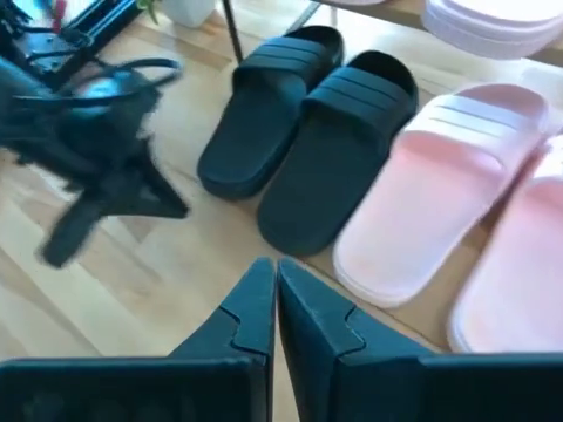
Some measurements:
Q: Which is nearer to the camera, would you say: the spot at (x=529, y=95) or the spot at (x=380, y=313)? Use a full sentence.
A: Of the two, the spot at (x=529, y=95) and the spot at (x=380, y=313), the one nearest the camera is the spot at (x=380, y=313).
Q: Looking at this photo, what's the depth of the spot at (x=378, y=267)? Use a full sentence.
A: The photo places the spot at (x=378, y=267) at a depth of 0.312 metres.
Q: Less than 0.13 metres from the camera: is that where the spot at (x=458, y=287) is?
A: no
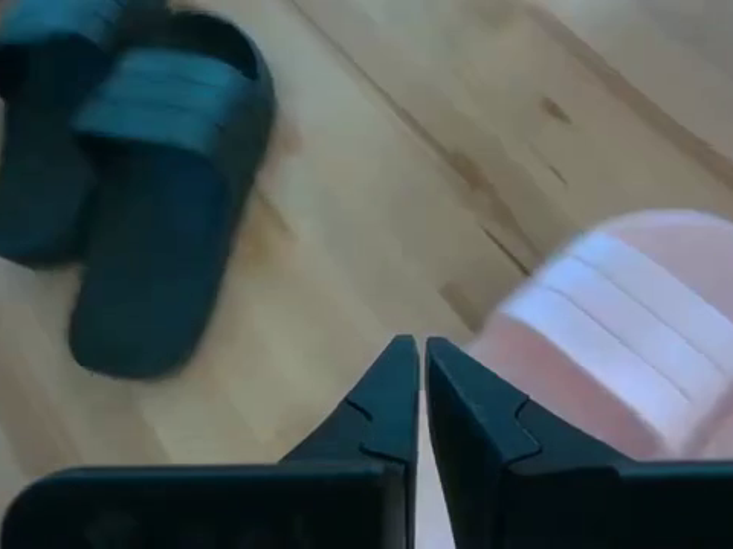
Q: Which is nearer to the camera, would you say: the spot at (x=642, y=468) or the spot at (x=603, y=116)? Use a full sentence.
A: Of the two, the spot at (x=642, y=468) and the spot at (x=603, y=116), the one nearest the camera is the spot at (x=642, y=468).
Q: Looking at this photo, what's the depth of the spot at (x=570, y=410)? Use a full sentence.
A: The photo places the spot at (x=570, y=410) at a depth of 0.211 metres.
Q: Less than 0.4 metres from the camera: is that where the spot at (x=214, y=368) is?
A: yes
